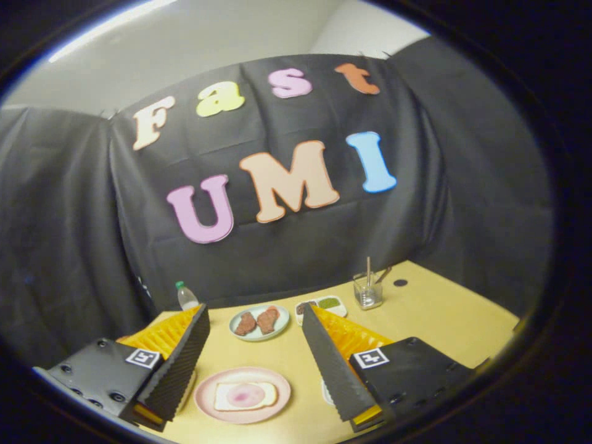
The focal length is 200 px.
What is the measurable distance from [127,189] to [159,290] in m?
0.621

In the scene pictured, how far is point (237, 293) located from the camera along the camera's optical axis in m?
0.864

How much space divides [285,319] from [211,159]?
0.773 m

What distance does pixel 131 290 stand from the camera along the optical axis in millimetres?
667

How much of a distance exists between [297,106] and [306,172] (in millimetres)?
380

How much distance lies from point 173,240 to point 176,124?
651 mm

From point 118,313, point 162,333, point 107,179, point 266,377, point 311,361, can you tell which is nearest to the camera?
point 162,333

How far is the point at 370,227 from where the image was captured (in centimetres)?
88.9

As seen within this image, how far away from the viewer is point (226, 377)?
304mm

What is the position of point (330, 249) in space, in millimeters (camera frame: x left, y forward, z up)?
(-157, 883, -137)

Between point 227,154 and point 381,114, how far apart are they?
804mm

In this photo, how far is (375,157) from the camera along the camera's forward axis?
0.861 m

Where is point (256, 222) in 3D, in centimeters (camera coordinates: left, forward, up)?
(16.6, 83.8, -0.1)

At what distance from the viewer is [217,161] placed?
78.3cm

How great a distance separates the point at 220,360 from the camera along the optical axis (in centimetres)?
39.8

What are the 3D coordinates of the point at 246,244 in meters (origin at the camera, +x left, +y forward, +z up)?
(0.212, 0.844, -0.111)

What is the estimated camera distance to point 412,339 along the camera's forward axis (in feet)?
0.234

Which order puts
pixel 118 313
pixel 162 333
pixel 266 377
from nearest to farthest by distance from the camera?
pixel 162 333 < pixel 266 377 < pixel 118 313

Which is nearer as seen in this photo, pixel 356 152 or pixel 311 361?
pixel 311 361

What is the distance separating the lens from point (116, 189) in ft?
2.387

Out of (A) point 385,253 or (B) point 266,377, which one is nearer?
(B) point 266,377

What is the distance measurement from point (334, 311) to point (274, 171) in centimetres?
64.8

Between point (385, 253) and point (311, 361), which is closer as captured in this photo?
point (311, 361)
